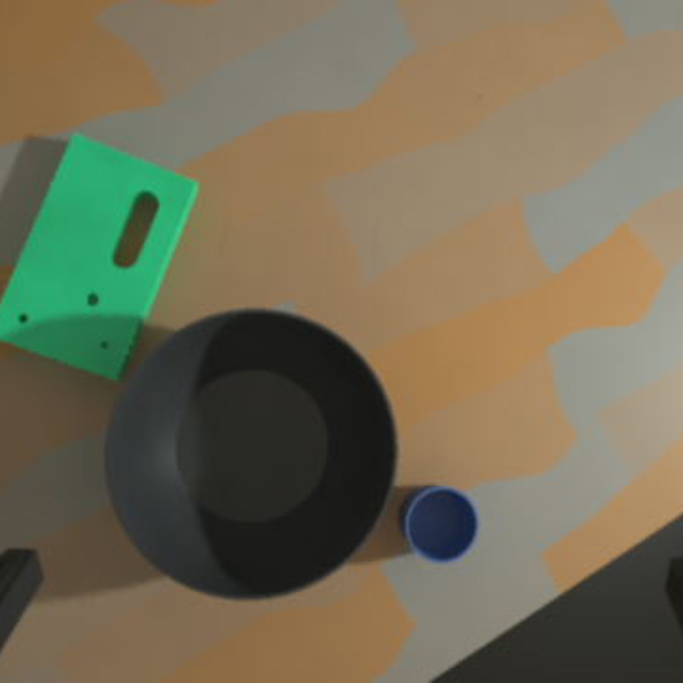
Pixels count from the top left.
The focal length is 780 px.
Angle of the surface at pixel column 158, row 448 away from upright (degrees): 45
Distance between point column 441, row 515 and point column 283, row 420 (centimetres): 12.0
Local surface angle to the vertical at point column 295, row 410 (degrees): 90
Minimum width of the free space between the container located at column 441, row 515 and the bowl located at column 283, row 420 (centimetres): 2.8
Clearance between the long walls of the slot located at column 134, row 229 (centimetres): 1.7
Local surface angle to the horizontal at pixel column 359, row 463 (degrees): 56
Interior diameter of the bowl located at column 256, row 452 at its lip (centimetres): 15.1
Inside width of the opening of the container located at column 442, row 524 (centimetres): 4.3
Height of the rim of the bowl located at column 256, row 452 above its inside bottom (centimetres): 6.5
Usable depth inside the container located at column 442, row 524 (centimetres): 3.0
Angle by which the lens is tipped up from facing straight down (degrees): 9
